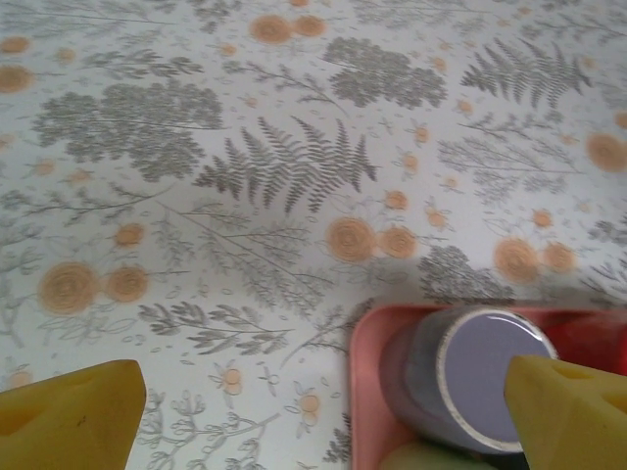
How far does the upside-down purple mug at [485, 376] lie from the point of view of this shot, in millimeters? 203 millimeters.
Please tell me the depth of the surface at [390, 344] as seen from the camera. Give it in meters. 0.278 meters.
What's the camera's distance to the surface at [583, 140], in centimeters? 38.9 centimeters.
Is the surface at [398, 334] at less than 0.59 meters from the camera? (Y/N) Y.
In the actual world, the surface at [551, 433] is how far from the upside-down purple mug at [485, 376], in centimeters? 13.8 centimeters.
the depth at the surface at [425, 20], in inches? 16.7 inches.
